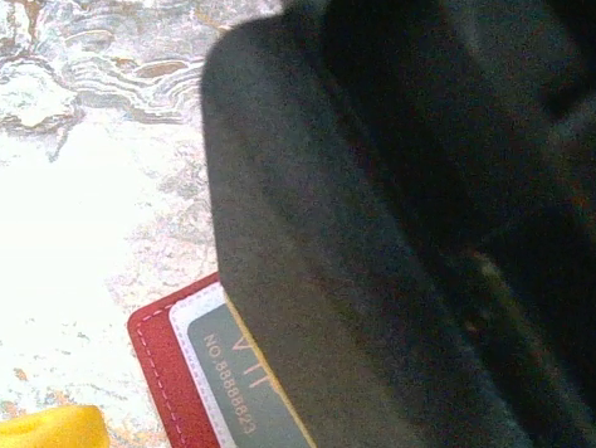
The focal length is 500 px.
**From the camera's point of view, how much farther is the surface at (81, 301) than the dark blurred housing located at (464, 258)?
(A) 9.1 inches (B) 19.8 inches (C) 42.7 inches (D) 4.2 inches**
D

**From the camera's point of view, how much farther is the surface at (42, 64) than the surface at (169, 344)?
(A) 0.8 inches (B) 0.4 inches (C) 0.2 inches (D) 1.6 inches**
D

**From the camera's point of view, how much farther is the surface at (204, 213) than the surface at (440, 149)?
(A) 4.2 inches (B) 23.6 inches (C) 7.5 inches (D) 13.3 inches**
A

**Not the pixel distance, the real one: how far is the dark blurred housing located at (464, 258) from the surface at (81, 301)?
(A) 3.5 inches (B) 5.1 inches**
B

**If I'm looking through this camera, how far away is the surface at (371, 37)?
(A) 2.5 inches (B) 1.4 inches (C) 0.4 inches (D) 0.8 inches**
B

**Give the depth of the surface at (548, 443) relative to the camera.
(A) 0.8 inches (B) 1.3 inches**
B

